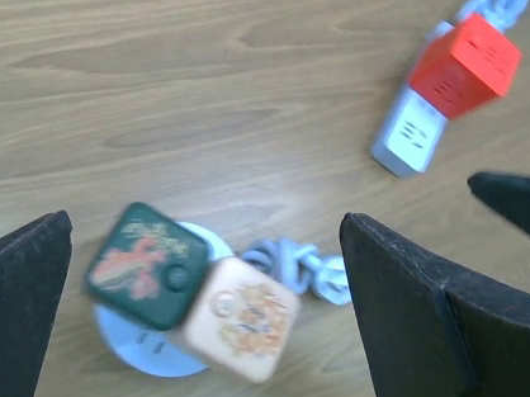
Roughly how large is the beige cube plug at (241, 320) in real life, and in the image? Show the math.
Actual span ≈ 5.6 cm
Edges: (217, 364), (267, 276)
Apparent span = √((267 - 217)² + (364 - 276)²) = 101 px
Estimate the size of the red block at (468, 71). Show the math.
Actual span ≈ 7.4 cm
Edges: (435, 41), (497, 97)
Apparent span = √((497 - 435)² + (97 - 41)²) = 84 px
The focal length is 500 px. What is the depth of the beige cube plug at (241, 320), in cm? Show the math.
Depth = focal length · actual span / apparent span = 500 · 5.6 / 101 = 27.7 cm
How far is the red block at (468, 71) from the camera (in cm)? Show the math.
Depth = focal length · actual span / apparent span = 500 · 7.4 / 84 = 44.0 cm
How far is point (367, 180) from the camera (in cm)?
44.2
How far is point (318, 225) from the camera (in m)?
0.413
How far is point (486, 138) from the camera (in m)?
0.510
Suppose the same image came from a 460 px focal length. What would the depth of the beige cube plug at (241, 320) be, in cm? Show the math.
Depth = focal length · actual span / apparent span = 460 · 5.6 / 101 = 25.5 cm
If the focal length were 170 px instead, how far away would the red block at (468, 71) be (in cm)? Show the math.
Depth = focal length · actual span / apparent span = 170 · 7.4 / 84 = 15.0 cm
